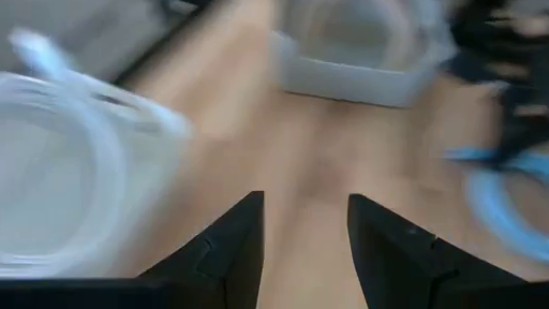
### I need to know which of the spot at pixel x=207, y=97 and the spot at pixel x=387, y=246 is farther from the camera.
the spot at pixel x=207, y=97

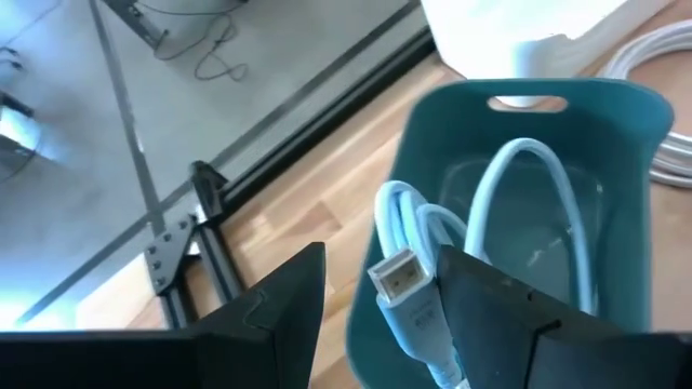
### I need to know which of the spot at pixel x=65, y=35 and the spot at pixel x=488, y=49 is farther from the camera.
the spot at pixel x=65, y=35

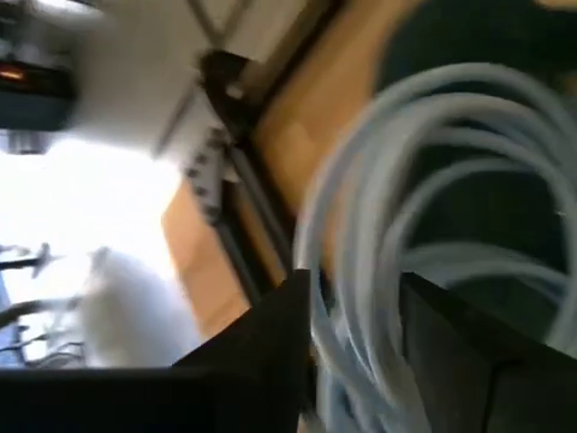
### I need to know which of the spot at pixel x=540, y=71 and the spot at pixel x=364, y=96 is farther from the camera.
the spot at pixel x=364, y=96

